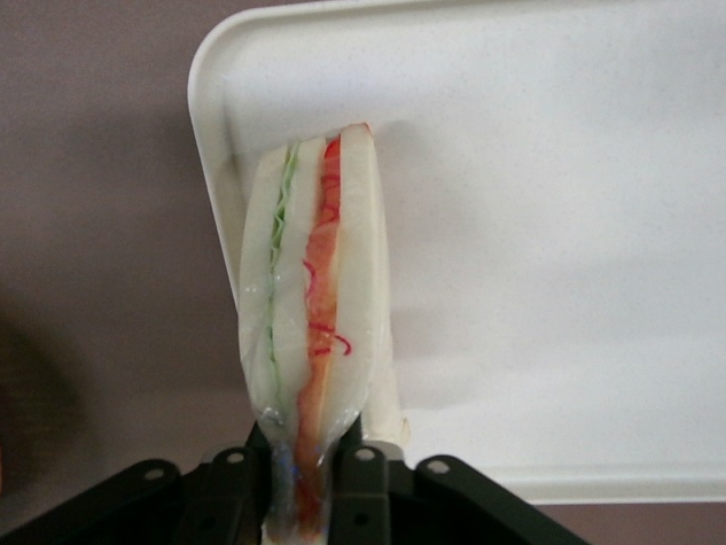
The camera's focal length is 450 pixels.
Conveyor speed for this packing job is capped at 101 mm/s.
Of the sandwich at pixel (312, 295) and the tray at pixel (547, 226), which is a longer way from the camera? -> the tray
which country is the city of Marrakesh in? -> Marrakesh is in Morocco.
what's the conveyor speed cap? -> The conveyor speed is capped at 101 mm/s.
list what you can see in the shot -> A wrapped sandwich, a white tray, black gripper fingers, a brownish surface and a dark brown blurry object at the left edge.
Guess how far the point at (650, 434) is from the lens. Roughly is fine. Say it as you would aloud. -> twenty-five centimetres
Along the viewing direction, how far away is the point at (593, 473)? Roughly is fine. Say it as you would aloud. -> twenty-six centimetres
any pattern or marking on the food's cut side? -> Yes, it has pale layers with a thin green strip and an orange-red strip running lengthwise.
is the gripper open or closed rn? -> It's closed around the thing between its fingers.
